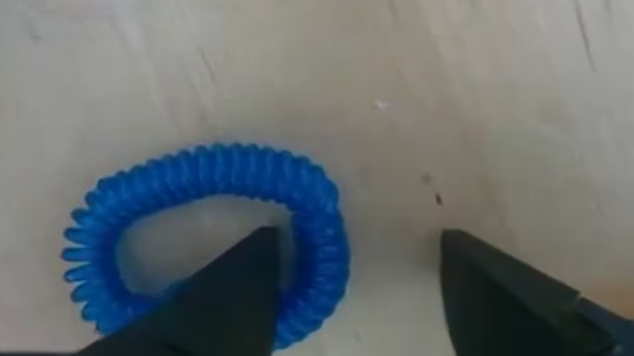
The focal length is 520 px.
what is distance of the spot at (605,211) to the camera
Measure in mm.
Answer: 107 millimetres
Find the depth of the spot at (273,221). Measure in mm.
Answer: 107 millimetres
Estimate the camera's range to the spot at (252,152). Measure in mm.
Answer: 100 millimetres
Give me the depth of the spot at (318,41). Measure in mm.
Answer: 100 millimetres
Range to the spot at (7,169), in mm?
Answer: 105 millimetres
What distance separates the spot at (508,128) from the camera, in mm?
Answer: 103 millimetres
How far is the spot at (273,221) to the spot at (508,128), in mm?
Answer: 51 millimetres
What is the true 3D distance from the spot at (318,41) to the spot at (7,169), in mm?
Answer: 68 millimetres
